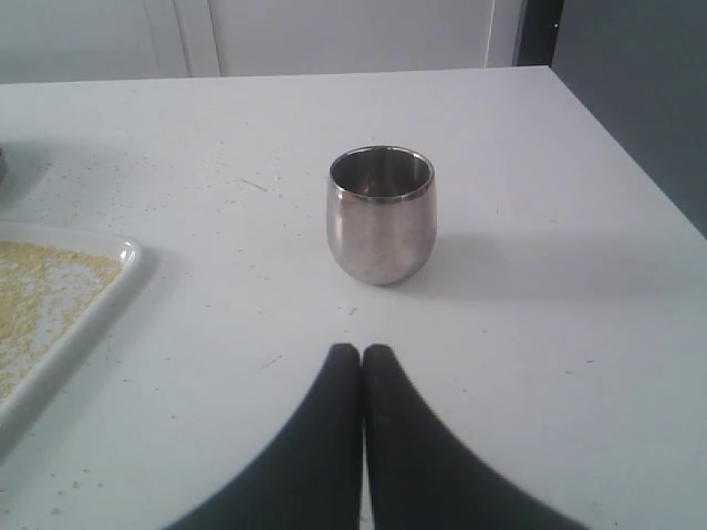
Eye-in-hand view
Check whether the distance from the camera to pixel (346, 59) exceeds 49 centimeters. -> Yes
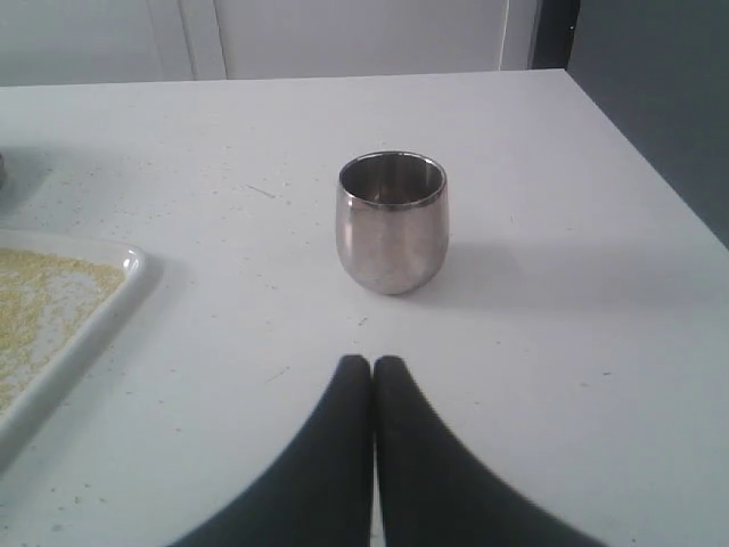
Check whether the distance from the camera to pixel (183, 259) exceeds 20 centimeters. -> Yes
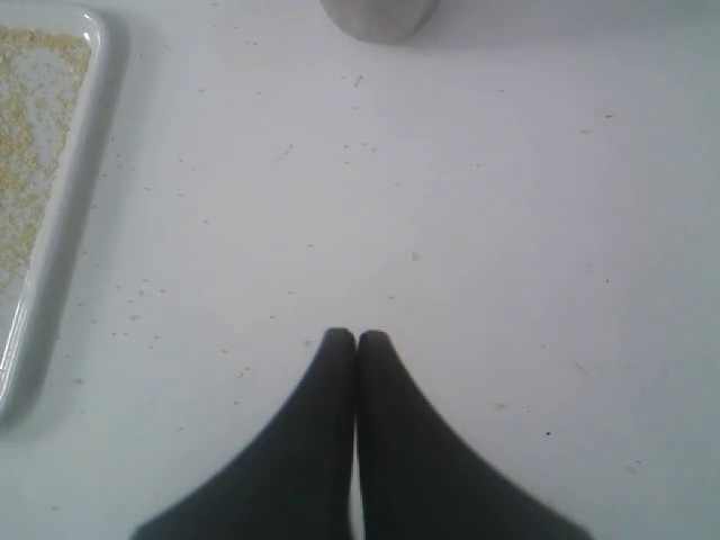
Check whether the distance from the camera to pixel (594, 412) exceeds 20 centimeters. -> Yes
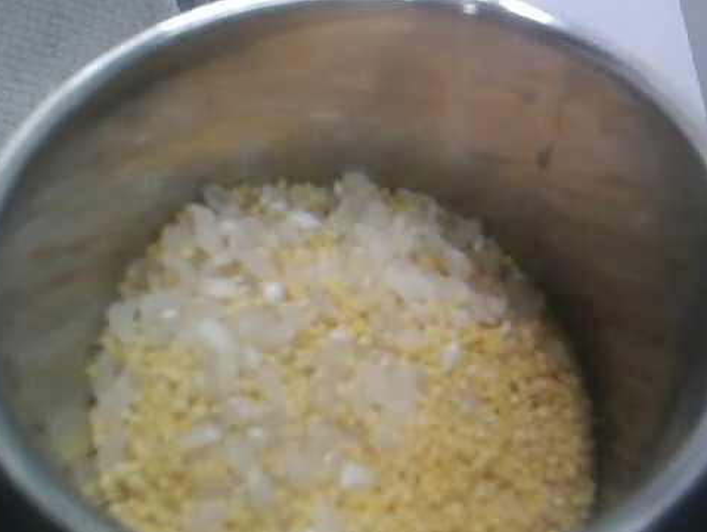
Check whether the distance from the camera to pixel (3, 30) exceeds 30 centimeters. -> No
